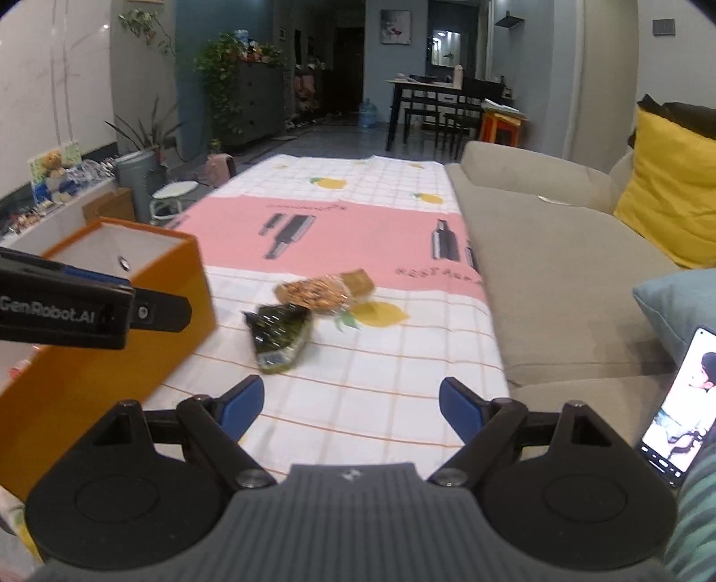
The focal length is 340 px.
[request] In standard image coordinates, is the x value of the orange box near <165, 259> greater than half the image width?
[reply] no
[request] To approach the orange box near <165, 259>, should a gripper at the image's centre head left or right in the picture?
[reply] left
